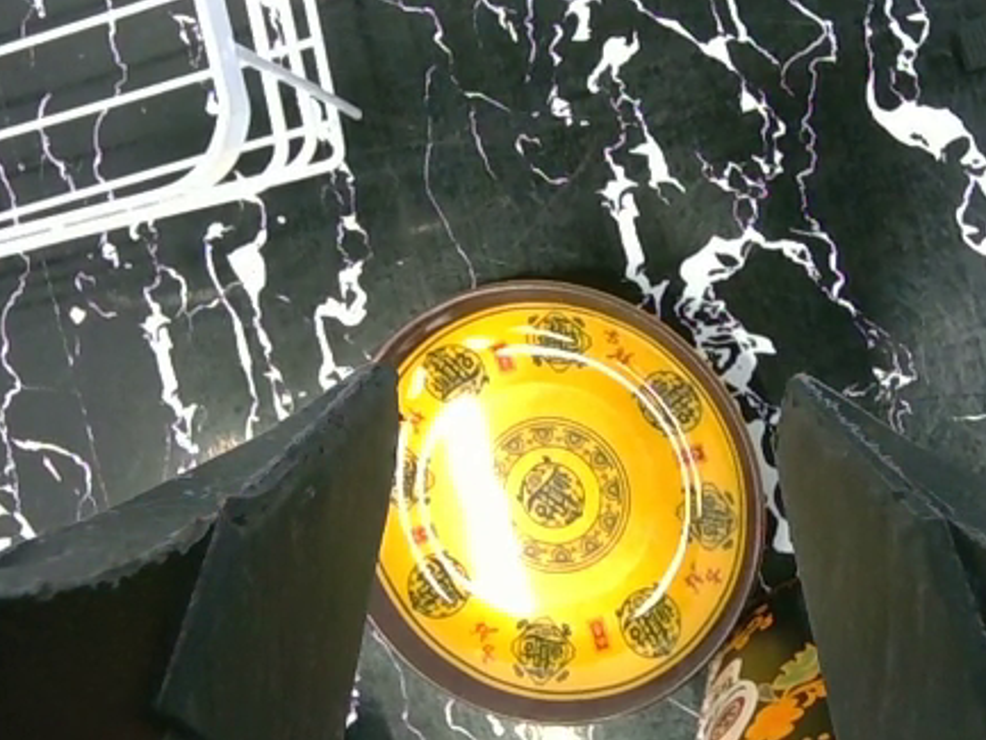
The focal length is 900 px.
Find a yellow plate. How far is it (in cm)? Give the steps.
Pixel: (572, 533)
Edge pixels: (562, 721), (578, 289)
Size in the image = sqrt((578 - 562)^2 + (721 - 289)^2) = 432 px
Physical size ≈ 14.9 cm
Distance = focal length * physical size / size in the image = 900 * 14.9 / 432 = 31.0 cm
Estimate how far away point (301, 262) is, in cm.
33.3
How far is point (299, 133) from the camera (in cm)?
32.9
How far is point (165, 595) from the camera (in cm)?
7.0
